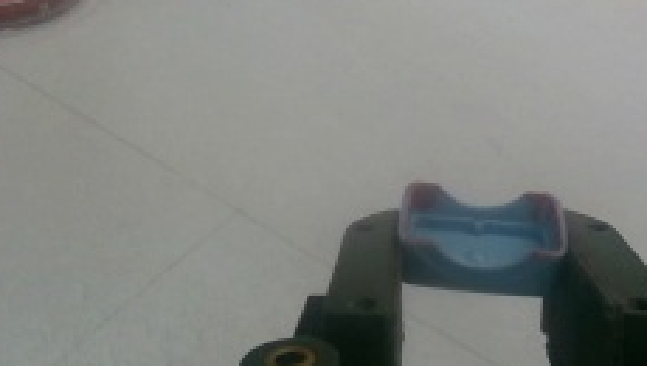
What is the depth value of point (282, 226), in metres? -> 0.185 metres
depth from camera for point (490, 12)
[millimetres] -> 294 millimetres
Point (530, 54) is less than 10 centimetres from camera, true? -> no
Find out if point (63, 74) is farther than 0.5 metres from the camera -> no
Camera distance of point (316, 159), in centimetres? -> 20.7 centimetres
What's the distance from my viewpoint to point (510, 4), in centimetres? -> 30.3 centimetres
